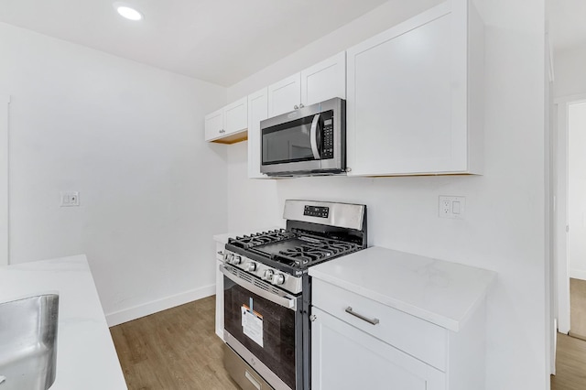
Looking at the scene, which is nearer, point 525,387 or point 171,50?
point 525,387

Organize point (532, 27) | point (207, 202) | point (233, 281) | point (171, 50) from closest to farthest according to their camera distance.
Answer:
point (532, 27) < point (233, 281) < point (171, 50) < point (207, 202)

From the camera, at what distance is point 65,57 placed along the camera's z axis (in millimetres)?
2359

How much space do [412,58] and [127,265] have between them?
2943mm

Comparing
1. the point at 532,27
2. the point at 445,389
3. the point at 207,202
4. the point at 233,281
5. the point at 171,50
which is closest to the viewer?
the point at 445,389

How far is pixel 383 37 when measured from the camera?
4.68ft

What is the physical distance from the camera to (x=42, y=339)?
3.30 feet

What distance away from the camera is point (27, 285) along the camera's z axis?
4.04 feet

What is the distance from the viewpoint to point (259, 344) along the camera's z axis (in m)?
1.63

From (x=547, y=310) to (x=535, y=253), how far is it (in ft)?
0.90

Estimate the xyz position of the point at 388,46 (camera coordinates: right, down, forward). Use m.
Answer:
(0.49, -0.76, 1.41)

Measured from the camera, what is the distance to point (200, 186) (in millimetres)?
3207

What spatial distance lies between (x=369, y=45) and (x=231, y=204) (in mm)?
2433

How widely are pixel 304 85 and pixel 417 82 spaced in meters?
0.78

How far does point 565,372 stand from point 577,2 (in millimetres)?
2459

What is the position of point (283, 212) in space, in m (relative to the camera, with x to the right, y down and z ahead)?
(-0.09, 0.17, 2.55)

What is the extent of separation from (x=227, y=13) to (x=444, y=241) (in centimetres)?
205

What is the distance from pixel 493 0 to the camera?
4.45 ft

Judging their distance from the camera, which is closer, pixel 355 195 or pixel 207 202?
pixel 355 195

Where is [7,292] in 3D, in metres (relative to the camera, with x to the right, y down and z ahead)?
(-1.19, 0.41, 1.15)

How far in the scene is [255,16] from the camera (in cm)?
198

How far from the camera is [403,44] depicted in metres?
1.35

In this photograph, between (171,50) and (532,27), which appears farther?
(171,50)
